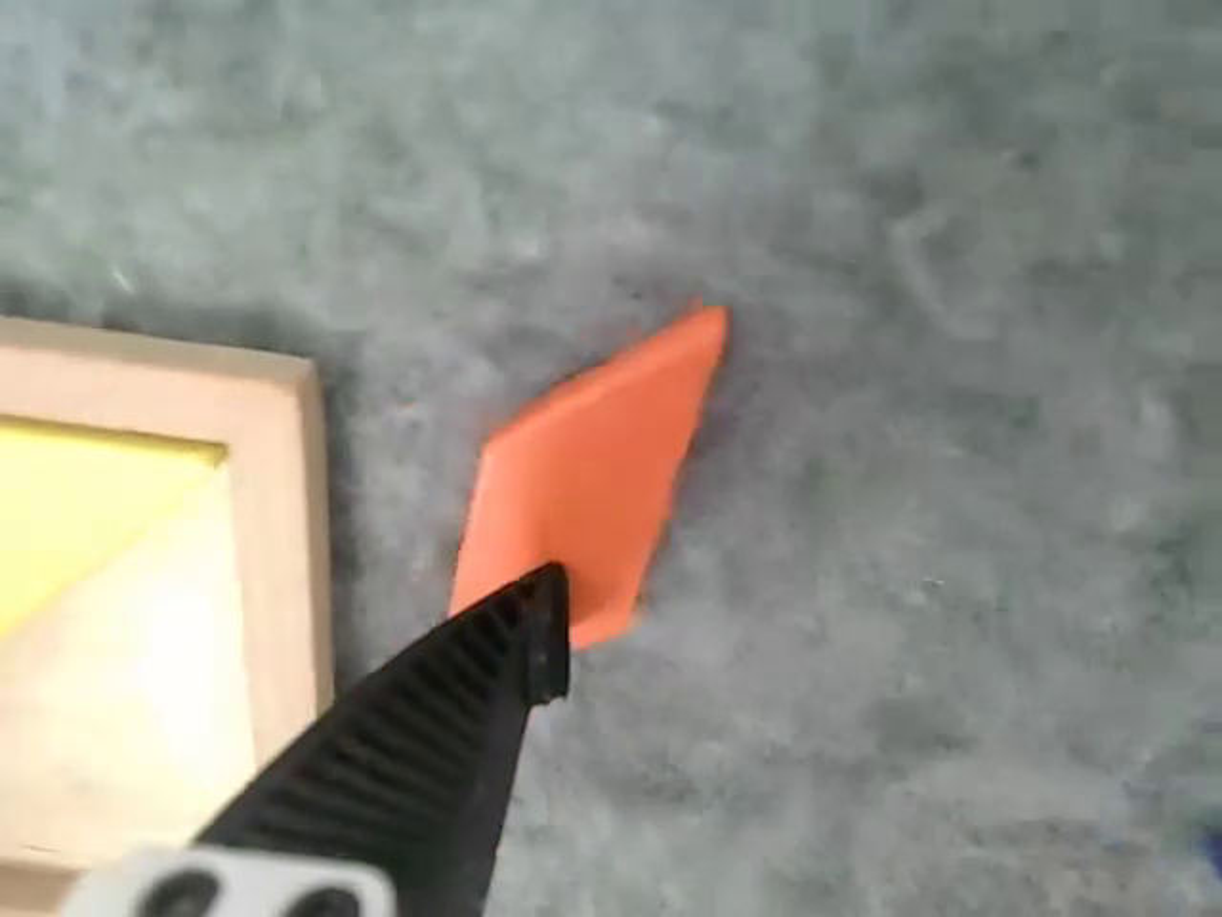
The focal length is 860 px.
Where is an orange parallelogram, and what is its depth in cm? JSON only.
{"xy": [583, 488], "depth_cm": 11.3}
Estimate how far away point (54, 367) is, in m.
0.106
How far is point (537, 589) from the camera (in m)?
0.113
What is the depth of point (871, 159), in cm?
10.3
